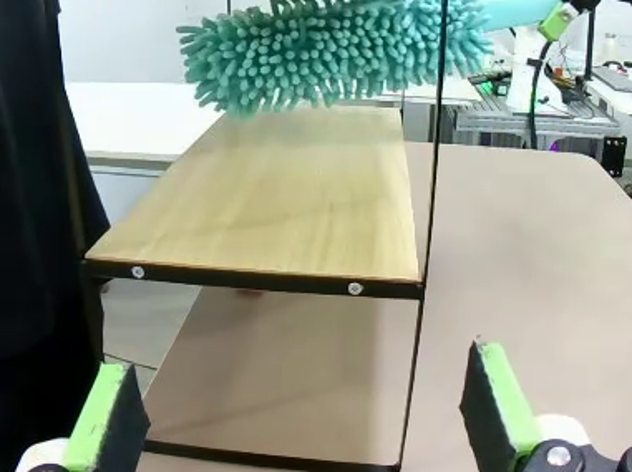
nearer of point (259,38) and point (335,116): point (259,38)
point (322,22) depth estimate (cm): 49.1
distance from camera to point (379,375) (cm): 50.4
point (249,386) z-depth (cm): 48.4
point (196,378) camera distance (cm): 48.8
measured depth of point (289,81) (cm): 50.8
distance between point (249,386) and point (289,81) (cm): 26.1
